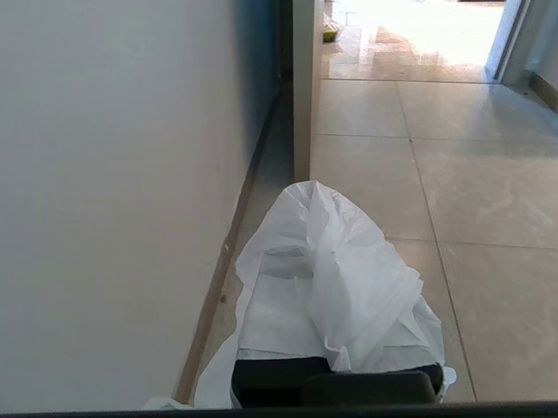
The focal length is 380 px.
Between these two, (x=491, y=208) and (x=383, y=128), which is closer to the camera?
(x=491, y=208)

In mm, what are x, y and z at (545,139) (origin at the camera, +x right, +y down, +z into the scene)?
(1089, -287, 1561)

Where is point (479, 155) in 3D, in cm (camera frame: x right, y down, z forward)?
(77.9, -20.9, 148.1)

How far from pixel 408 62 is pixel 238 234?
66.71 inches

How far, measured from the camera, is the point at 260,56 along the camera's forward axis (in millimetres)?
1411

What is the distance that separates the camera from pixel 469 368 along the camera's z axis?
82.9cm

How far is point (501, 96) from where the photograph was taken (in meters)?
1.880

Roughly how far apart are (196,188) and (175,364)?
35.8 centimetres

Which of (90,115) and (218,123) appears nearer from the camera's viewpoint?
(90,115)

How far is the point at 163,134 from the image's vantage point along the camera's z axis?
0.617 m

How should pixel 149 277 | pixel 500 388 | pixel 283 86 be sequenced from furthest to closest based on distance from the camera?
1. pixel 283 86
2. pixel 500 388
3. pixel 149 277

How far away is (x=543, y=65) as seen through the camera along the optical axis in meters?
1.873

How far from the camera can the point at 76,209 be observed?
41.0 centimetres

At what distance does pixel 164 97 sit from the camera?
24.11 inches

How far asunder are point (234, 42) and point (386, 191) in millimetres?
693

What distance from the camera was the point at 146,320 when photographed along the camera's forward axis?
1.974ft

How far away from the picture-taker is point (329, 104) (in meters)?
1.858

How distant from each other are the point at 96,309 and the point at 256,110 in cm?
109.1

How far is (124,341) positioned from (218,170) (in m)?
0.524

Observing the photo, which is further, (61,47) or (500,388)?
(500,388)

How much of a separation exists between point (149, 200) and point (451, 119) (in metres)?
1.541

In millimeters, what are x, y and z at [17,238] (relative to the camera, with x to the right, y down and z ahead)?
(-231, 26, 330)

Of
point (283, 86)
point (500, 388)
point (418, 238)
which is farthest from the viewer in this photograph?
point (283, 86)
